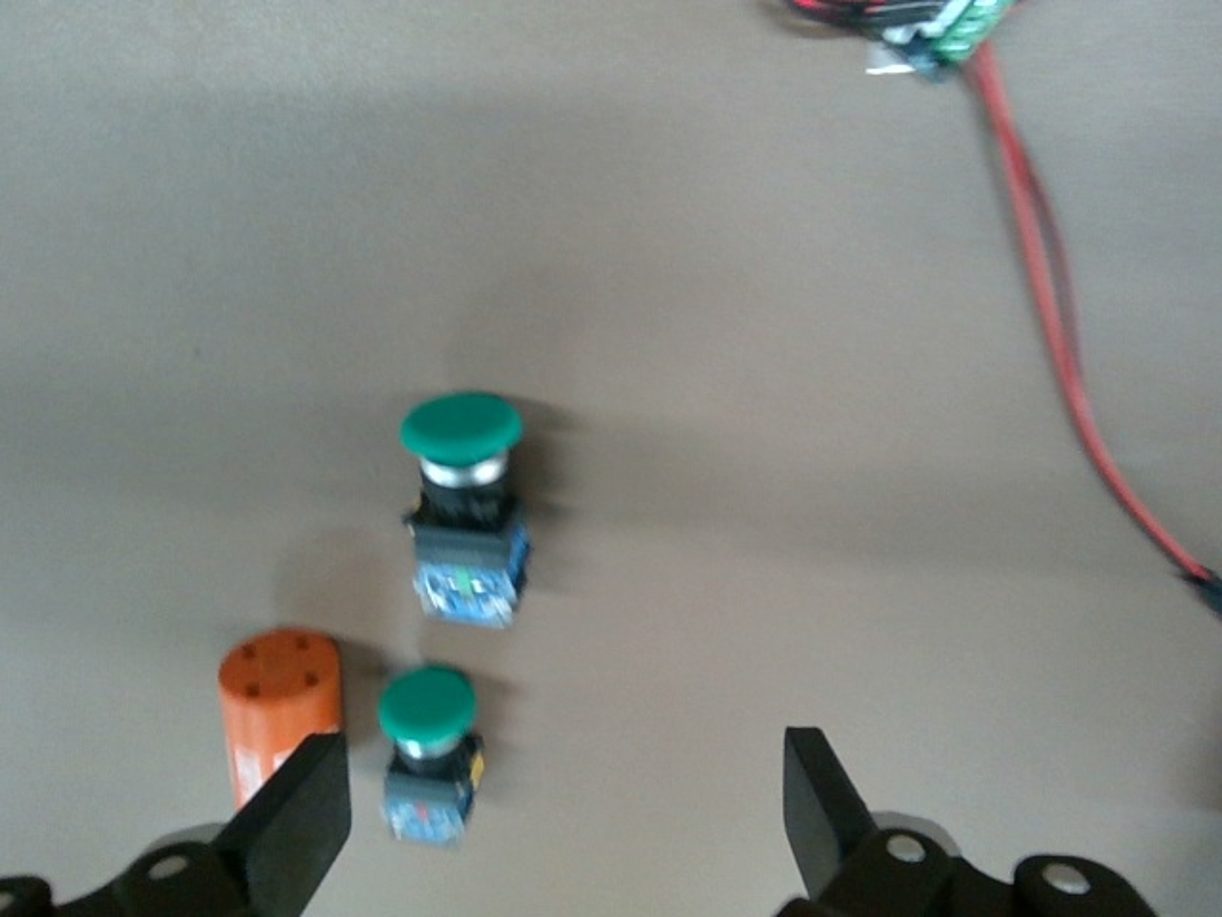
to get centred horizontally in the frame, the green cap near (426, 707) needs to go right.
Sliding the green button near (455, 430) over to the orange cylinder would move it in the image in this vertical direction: down.
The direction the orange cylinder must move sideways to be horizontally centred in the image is right.
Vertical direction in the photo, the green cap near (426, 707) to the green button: up.
